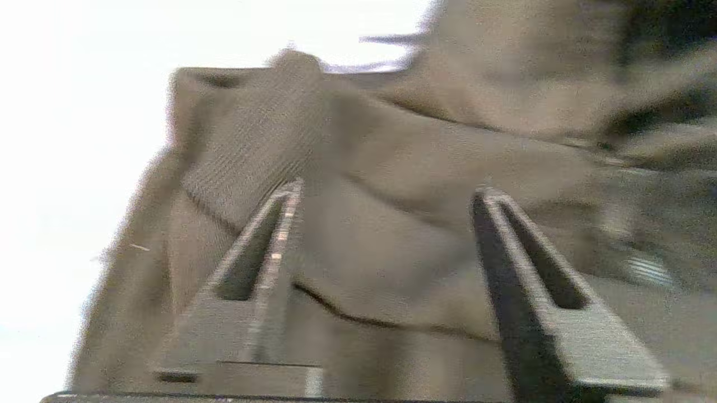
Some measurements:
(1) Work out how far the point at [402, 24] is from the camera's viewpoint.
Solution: 28.0 cm
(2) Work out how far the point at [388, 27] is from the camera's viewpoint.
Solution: 27.7 cm
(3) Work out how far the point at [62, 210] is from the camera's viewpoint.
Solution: 20.4 cm
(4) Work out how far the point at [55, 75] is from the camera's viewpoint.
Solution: 21.1 cm
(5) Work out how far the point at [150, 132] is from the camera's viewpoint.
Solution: 22.2 cm
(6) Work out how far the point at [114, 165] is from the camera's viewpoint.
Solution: 21.4 cm
